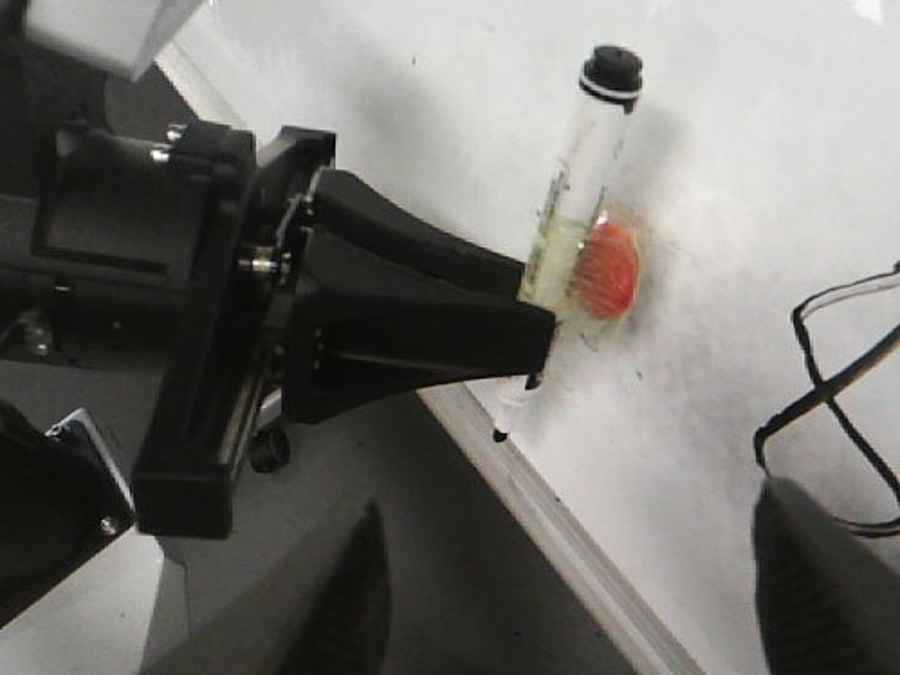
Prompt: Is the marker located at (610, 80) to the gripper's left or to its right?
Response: right

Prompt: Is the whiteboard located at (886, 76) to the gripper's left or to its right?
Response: right

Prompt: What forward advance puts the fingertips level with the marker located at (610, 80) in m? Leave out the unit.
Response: 0.118

